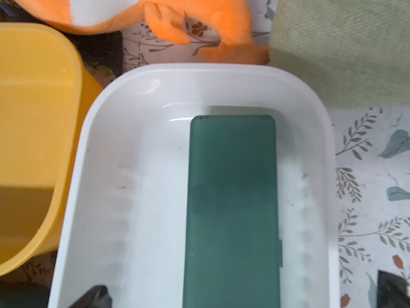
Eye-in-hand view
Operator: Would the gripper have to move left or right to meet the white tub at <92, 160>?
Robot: Left.
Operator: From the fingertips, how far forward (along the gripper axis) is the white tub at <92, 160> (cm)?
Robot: 10.1 cm.
